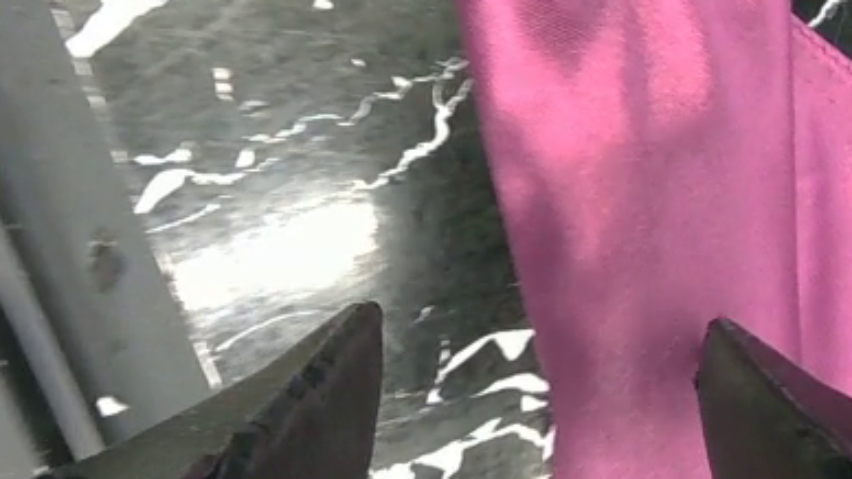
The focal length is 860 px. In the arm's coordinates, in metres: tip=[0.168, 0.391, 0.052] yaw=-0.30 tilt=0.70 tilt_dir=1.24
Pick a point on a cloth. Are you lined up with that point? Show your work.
Cloth: at (699, 163)
Going straight down, the gripper lands at: (528, 303)
Error right in the image: about 0.032 m
Error up in the image: about 0.028 m
Image right, in the arm's axes = (cos(yaw), sin(yaw)) = (cos(-0.30), sin(-0.30)) = (0.955, -0.296)
Image up, in the arm's axes = (-sin(yaw), cos(yaw)) = (0.296, 0.955)
Move = error right * image right + error up * image up = 0.032 * (0.955, -0.296) + 0.028 * (0.296, 0.955) = (0.039, 0.017) m
Target = tip + move = (0.168, 0.391) + (0.039, 0.017) = (0.207, 0.408) m
Distance to move = sqrt(0.039^2 + 0.017^2) = 0.043 m
Lined up (within 0.02 m)? 0.043 >= 0.02, so no
